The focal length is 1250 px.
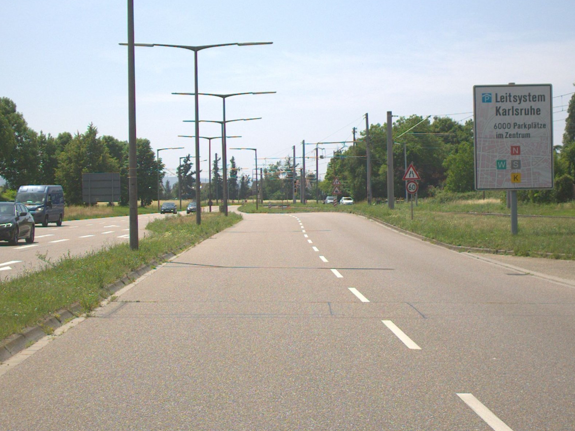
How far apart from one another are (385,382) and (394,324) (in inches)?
190

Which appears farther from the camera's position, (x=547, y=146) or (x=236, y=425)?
(x=547, y=146)

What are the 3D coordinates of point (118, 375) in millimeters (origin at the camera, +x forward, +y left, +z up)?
(10834, 1469, -1388)

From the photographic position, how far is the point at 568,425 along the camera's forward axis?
8595 millimetres

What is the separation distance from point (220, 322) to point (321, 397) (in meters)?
6.05

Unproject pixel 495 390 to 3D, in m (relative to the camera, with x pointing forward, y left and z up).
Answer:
(10.16, -1.69, -1.42)

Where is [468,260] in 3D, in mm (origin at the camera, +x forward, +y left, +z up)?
(32036, -4649, -1131)

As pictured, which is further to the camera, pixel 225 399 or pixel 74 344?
pixel 74 344

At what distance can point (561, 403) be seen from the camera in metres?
9.59

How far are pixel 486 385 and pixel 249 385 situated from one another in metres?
1.98

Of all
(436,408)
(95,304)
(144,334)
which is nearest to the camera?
(436,408)

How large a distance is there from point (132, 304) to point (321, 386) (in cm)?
815

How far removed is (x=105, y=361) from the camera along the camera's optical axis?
11790 millimetres

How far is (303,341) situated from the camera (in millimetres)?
13546

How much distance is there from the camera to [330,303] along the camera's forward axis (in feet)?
61.0

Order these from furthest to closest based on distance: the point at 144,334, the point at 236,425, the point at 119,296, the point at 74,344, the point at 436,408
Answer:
the point at 119,296 → the point at 144,334 → the point at 74,344 → the point at 436,408 → the point at 236,425

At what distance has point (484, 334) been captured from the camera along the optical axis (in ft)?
47.4

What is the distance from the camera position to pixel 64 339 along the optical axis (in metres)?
13.6

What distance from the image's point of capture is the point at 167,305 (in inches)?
718

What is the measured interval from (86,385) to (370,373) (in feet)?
8.37

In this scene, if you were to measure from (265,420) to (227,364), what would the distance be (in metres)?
2.87

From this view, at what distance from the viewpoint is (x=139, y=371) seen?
11280 mm

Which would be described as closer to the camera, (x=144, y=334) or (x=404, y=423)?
(x=404, y=423)
